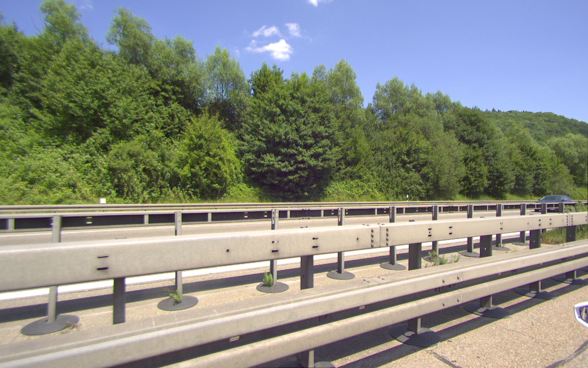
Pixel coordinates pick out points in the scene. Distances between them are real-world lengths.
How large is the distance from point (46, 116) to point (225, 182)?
12.9 meters

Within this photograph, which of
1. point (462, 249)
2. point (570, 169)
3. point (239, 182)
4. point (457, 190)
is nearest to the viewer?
point (462, 249)

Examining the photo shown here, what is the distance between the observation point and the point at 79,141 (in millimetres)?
21681

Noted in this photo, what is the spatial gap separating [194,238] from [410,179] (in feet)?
97.8

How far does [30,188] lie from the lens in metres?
18.2

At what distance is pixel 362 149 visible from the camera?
32653mm

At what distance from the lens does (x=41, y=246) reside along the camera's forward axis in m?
7.71

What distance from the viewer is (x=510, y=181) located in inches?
1934

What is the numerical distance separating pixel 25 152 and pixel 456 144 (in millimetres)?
41791

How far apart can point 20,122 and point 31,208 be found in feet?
39.3

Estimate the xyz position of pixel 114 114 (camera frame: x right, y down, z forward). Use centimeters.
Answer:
(-1294, -488, 2145)

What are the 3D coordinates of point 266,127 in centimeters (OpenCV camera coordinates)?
(-251, -474, 2525)

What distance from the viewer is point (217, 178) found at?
23.9 meters

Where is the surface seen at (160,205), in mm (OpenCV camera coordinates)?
(-7756, 1043, 17280)

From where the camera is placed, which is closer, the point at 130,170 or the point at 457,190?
the point at 130,170

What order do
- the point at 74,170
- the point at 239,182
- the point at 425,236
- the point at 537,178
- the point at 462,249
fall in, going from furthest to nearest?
the point at 537,178, the point at 239,182, the point at 74,170, the point at 462,249, the point at 425,236

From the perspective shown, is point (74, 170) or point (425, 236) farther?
point (74, 170)

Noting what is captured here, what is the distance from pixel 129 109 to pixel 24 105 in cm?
826

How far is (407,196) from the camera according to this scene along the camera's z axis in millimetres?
34043

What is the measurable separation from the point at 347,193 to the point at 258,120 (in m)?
11.1

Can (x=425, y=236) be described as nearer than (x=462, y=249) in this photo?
Yes

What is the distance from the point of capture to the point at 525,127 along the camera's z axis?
56.1m

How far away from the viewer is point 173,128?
25382 mm
